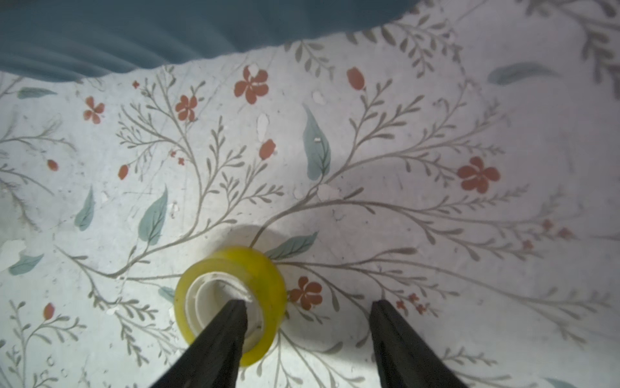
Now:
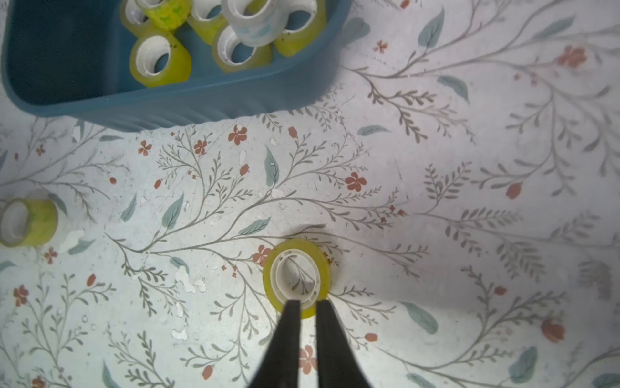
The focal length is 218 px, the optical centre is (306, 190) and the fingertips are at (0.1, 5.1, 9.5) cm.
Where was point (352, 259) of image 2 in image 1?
[463, 307]
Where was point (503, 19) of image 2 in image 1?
out of view
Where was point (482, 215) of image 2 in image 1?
out of view
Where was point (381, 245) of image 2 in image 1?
[520, 288]
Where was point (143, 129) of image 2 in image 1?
[86, 77]
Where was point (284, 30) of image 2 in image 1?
out of view
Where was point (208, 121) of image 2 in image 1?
[195, 58]
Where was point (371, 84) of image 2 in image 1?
out of view
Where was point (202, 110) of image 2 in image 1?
[186, 35]
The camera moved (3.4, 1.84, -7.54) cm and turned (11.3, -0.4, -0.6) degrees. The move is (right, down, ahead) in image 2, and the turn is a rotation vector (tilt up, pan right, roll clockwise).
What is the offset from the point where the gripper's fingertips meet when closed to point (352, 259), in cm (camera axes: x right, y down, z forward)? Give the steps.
Same point in image 1: (463, 307)
Lens distortion: small
Corrected for the turn = (463, 307) rotated by (-11.3, 0.4, 0.6) degrees = (486, 373)
Parallax in x = 486 - 352 = 134 px
Pixels from centre = 486 - 306 = 180 px
Depth = (focal length × move right - pixels from centre × move ahead) / parallax = (218 × 3.4 - 180 × (-7.54)) / 134 = (741.2 - (-1357.2)) / 134 = 2098.4 / 134 = 15.7 cm
Right of the camera ≈ 3.3 cm
Down from the camera ≈ 4.6 cm
From the fingertips = (right, down, depth) - fingertips = (3.3, 4.6, 15.7) - (0.1, 5.1, 9.5) = (3.2, -0.5, 6.2) cm
If I closed now, would that point be between the fingertips? no
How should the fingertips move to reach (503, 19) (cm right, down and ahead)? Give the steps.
Same point in image 1: out of view, so can't triangulate
Depth ≈ 15.8 cm
Right of the camera ≈ 14.4 cm
Down from the camera ≈ -11.6 cm
From the fingertips = (right, down, depth) - fingertips = (14.4, -11.6, 15.8) - (0.1, 5.1, 9.5) = (14.3, -16.7, 6.3) cm
If I closed now, would that point be between the fingertips? no
